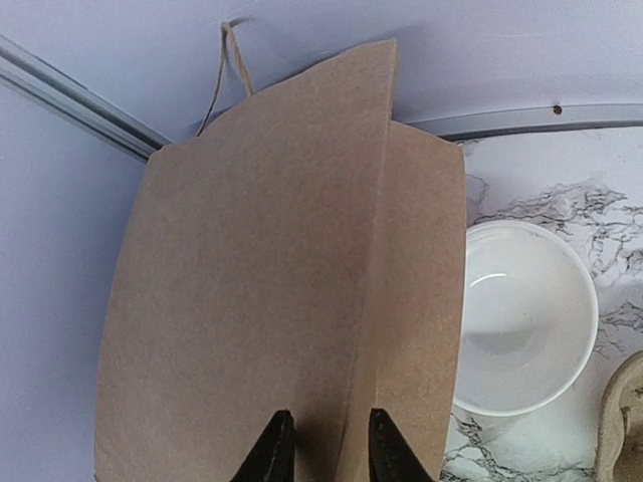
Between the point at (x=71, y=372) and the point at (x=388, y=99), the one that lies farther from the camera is the point at (x=71, y=372).
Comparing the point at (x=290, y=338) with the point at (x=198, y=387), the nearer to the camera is the point at (x=290, y=338).
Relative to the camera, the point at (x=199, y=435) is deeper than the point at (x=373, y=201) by 2.3 cm.
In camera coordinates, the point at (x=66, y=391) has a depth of 25.2 cm.
